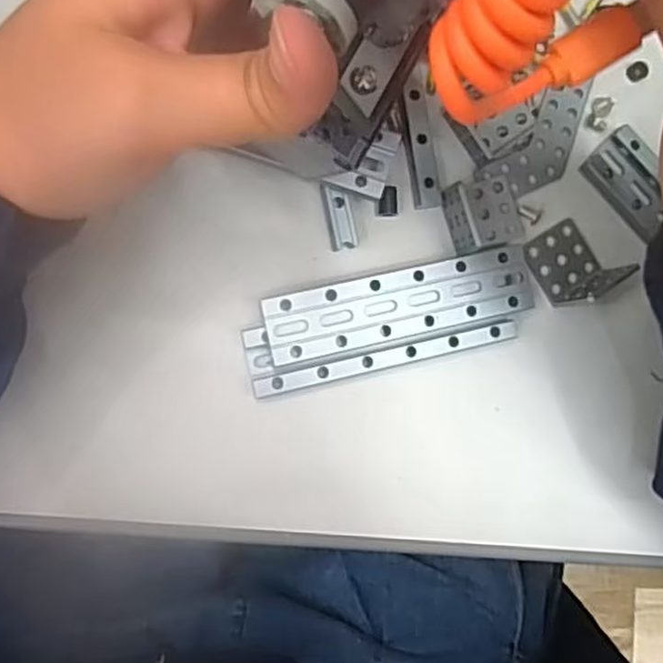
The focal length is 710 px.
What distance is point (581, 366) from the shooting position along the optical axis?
0.887 ft

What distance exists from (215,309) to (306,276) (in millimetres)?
34

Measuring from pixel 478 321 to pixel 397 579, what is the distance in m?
0.214

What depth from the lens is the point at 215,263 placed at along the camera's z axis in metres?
0.247

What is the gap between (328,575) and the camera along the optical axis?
0.405 meters

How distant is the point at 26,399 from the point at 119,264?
53 millimetres

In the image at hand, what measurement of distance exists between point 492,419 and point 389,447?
0.040 metres

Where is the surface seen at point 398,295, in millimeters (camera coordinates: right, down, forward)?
(23, -13, 248)

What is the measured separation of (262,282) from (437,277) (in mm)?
62

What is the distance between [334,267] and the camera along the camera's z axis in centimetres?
25.3

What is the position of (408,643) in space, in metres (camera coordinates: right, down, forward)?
(0.043, 0.174, 0.410)

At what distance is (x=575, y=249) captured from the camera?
0.887ft

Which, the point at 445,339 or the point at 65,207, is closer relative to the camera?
the point at 65,207

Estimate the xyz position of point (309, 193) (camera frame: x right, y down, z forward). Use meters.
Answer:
(-0.008, -0.049, 0.249)

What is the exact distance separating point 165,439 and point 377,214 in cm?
10.8

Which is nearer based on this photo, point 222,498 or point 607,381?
point 222,498

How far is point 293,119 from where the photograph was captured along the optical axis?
0.494ft

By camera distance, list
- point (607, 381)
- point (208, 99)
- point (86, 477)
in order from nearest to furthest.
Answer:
point (208, 99)
point (86, 477)
point (607, 381)

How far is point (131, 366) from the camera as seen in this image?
9.51 inches

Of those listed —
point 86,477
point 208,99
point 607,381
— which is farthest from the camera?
point 607,381

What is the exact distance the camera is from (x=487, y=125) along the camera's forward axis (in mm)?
258

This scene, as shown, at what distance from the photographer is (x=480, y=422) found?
0.262 metres

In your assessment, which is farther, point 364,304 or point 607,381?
point 607,381
